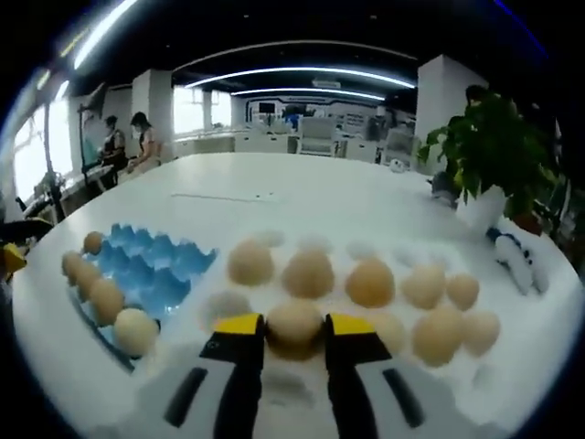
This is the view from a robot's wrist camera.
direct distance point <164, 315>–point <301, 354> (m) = 0.114
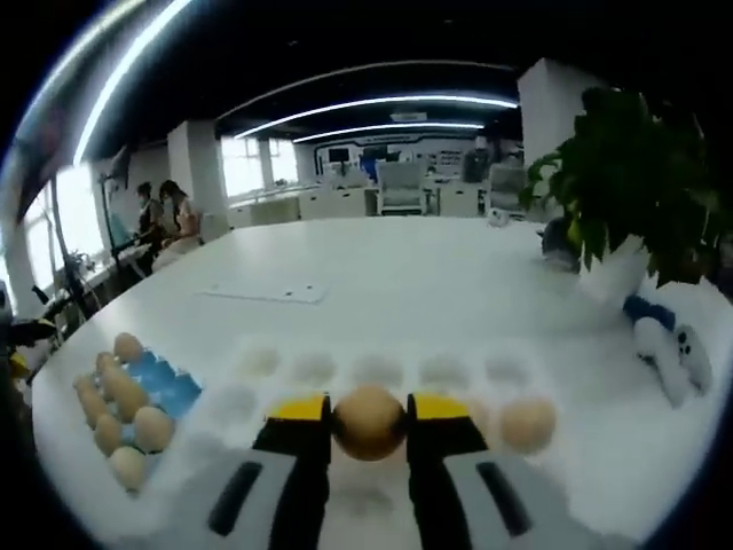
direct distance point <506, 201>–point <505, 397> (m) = 2.436
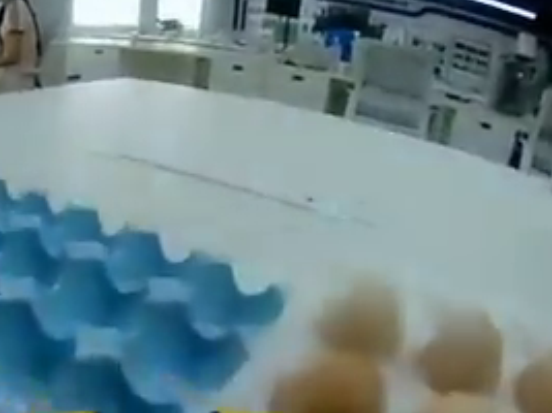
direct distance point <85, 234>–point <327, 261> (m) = 0.176
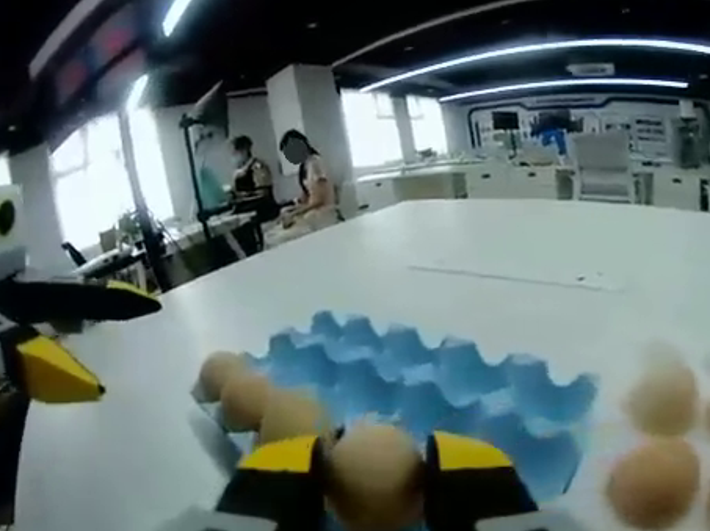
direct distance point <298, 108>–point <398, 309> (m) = 4.110
